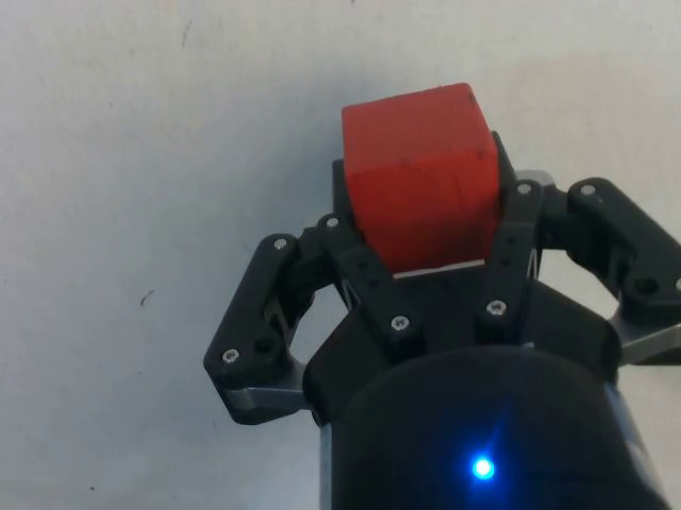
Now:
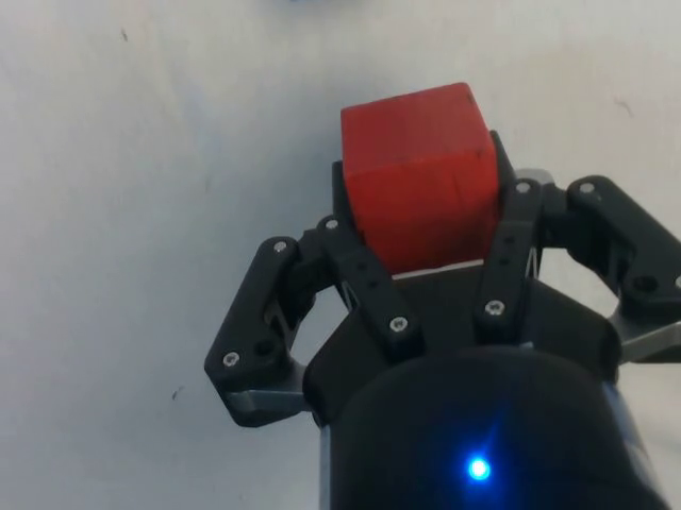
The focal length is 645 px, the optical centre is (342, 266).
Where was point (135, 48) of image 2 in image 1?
out of view
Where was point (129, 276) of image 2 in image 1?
[93, 151]
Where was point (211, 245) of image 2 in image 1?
[188, 117]
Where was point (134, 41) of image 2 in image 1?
out of view
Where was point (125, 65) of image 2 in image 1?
out of view
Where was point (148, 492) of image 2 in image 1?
[112, 415]
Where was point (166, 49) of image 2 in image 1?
out of view
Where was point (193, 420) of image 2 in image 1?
[163, 332]
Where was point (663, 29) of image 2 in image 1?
out of view
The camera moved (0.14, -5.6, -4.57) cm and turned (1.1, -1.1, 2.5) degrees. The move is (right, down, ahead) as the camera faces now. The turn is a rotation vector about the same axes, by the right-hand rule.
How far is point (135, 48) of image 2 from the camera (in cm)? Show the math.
In image 1: out of view, so can't triangulate
Depth ≈ 32.2 cm
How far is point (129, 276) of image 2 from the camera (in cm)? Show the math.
In image 1: (93, 151)
Lens distortion: small
Corrected for the turn = (93, 151) rotated by (-1.1, 1.1, -2.5) degrees = (103, 175)
Shift in y = 175 − 276 = -101 px
Pixels from centre = 175 − 266 = -91 px
Depth = (focal length × move down − pixels from centre × move ahead) ÷ shift = (645 × (-5.6) − (-91) × (-4.57)) ÷ (-101) = (-3612 − 415.87) ÷ (-101) = -4027.87 ÷ (-101) = 39.9 cm
